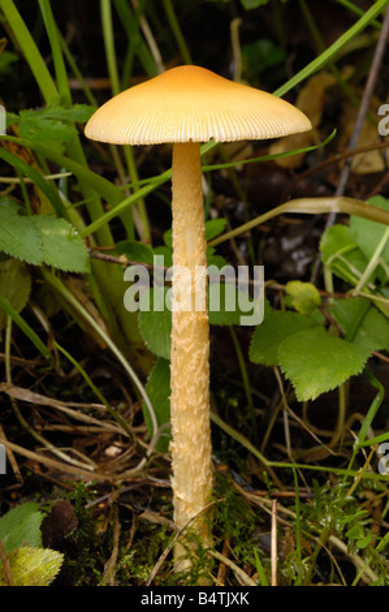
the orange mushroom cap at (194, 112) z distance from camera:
24.8 cm.
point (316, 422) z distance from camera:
37.1 cm.
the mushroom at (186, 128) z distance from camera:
24.5 cm.
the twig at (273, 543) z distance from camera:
28.1 cm.
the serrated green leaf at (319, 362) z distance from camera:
31.1 cm.
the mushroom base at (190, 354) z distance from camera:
29.5 cm.
